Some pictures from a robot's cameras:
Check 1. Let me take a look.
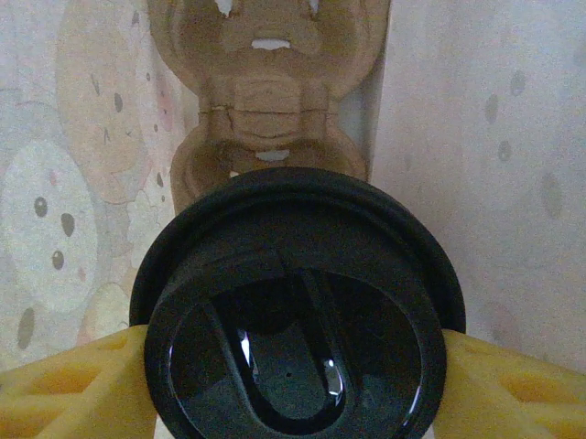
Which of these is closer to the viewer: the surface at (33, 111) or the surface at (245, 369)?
surface at (245, 369)
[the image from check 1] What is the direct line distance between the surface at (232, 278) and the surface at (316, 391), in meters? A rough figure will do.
0.03
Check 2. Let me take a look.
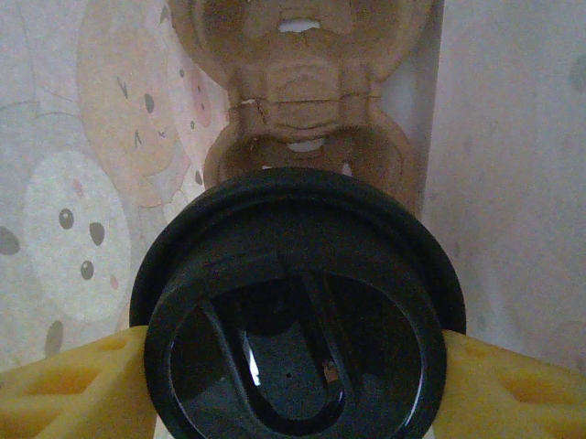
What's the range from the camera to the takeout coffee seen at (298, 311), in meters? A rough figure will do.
0.08
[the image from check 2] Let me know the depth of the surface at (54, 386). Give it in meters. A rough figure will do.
0.07
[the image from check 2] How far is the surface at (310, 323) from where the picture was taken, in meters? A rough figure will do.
0.08
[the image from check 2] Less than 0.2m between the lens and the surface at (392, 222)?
yes
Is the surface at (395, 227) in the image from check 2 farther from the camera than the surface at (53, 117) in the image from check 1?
no
